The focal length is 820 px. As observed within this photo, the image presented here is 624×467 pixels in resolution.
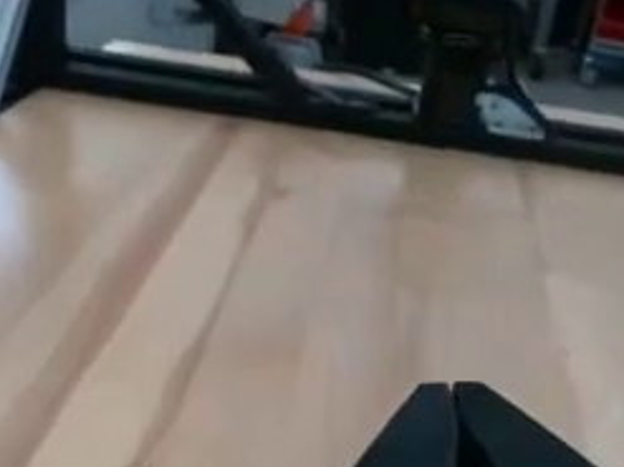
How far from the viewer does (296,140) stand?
0.682m

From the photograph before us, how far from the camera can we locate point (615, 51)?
11.604 feet

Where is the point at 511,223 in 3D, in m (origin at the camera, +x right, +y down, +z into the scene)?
(0.143, -0.007, 0.581)

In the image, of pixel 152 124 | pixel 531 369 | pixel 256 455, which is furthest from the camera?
pixel 152 124

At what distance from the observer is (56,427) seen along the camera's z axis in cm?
34.6

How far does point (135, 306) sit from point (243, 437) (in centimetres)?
11.5

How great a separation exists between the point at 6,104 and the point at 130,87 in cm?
10.2

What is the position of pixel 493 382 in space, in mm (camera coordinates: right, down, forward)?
(92, 75, 406)

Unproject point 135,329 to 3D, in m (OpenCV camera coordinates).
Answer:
(-0.088, 0.049, 0.417)

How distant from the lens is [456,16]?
0.663 meters

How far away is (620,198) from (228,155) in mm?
313

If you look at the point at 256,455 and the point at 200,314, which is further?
the point at 200,314

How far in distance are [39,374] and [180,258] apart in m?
0.129

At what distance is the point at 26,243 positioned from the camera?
484 mm

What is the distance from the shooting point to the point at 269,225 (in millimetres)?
536

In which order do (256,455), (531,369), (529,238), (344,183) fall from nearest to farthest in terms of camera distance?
(256,455) → (531,369) → (529,238) → (344,183)

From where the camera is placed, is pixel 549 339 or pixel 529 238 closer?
pixel 549 339

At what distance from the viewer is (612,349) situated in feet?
1.455

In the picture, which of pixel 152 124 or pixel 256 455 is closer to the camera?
pixel 256 455

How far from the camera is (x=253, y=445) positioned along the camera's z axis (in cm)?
34.7

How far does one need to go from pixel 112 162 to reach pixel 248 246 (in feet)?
0.502

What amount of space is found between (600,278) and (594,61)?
331.5 cm

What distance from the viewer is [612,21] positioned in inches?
147.14
